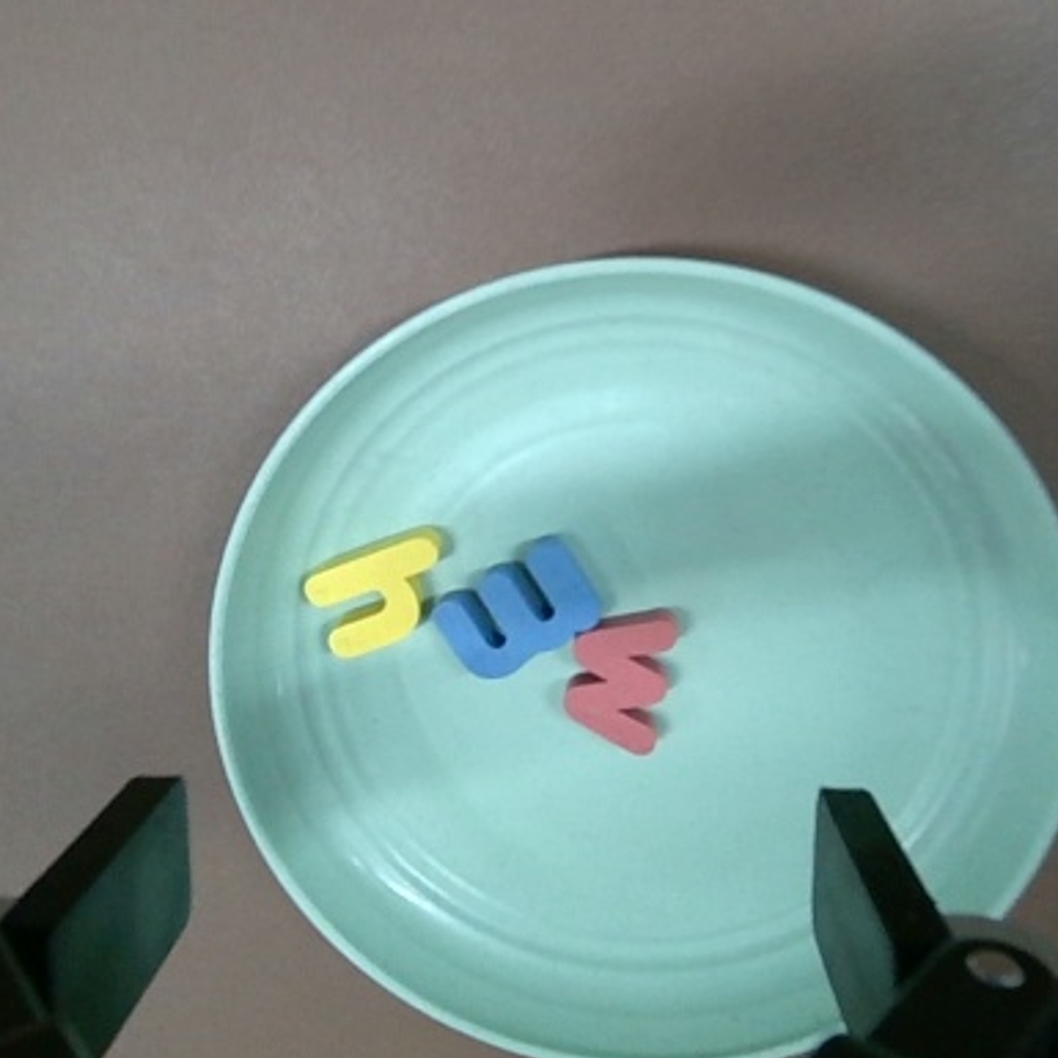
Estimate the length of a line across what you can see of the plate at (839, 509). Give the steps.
Actual span: about 19.7 cm
Edges: (306, 912), (986, 409)
Span in pixels = sqrt((986 - 306)^2 + (912 - 409)^2) = 846 px
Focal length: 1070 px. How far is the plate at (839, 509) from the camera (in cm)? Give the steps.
Distance = focal length * actual span / span in pixels = 1070 * 19.7 / 846 = 24.9 cm
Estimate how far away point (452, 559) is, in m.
0.261
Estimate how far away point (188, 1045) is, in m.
0.300
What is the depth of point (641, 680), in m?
0.258
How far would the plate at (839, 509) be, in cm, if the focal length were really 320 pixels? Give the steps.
Distance = focal length * actual span / span in pixels = 320 * 19.7 / 846 = 7.5 cm
